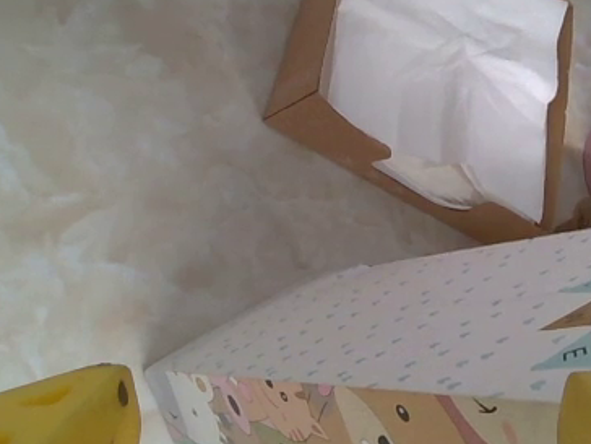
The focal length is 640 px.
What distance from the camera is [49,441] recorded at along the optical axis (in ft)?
0.241

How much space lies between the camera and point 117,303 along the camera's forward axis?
12.95 inches

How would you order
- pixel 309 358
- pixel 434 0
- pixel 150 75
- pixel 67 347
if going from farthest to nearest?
pixel 434 0 → pixel 150 75 → pixel 67 347 → pixel 309 358

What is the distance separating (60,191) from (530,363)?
25.0 centimetres

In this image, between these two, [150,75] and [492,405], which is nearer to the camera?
[492,405]

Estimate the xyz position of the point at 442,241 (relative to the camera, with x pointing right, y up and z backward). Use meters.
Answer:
(0.105, -0.014, -0.452)

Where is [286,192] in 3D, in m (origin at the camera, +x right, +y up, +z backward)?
(-0.005, 0.018, -0.391)

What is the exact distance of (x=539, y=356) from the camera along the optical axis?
0.146 metres

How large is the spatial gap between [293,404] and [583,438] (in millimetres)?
141

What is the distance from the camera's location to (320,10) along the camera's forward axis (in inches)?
15.05

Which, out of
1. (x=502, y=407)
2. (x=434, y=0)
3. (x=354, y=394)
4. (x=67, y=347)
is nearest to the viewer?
(x=502, y=407)

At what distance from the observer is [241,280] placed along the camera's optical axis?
366 mm

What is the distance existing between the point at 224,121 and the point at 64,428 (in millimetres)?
311

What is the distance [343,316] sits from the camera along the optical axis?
251mm

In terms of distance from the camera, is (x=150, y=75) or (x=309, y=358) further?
(x=150, y=75)

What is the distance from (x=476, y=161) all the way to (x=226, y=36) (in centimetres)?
17.4

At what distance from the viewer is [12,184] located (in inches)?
12.28

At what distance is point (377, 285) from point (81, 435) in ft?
0.668

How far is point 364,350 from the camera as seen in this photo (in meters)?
0.207

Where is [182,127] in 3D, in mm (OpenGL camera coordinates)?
(-63, 53, -362)

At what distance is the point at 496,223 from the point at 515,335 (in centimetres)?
28.6

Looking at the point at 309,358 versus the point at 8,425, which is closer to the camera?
the point at 8,425

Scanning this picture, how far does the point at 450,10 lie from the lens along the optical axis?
0.431 m
